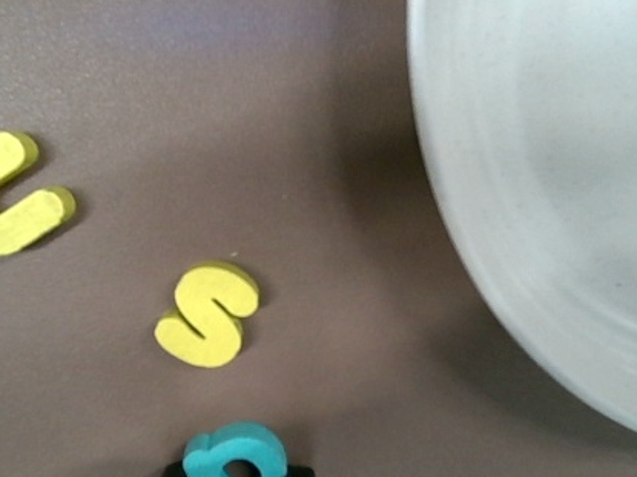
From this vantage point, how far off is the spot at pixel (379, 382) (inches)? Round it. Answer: 6 inches or so.
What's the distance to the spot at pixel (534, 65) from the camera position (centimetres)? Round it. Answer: Approximately 14 centimetres.
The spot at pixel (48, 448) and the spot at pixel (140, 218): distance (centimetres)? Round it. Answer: roughly 6 centimetres
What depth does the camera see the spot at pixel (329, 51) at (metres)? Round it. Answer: About 0.14 metres.
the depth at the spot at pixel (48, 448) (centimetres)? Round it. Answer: Maybe 14 centimetres.
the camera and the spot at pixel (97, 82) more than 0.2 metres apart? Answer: no
